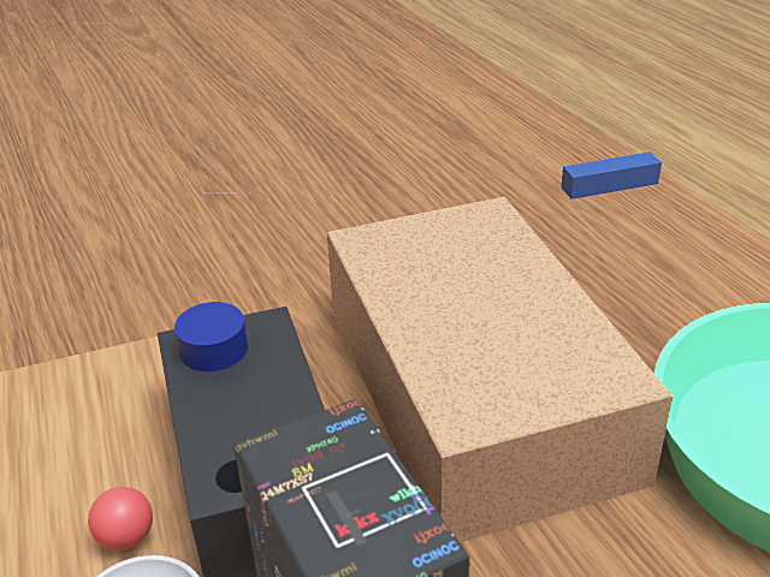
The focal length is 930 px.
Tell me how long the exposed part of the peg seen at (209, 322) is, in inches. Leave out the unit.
0.6

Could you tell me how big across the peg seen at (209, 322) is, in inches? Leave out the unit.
1.3

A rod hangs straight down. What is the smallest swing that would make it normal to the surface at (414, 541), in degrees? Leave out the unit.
0

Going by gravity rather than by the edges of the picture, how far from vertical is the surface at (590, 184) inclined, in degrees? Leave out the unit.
0

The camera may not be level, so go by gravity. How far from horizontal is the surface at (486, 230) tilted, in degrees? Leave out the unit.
0

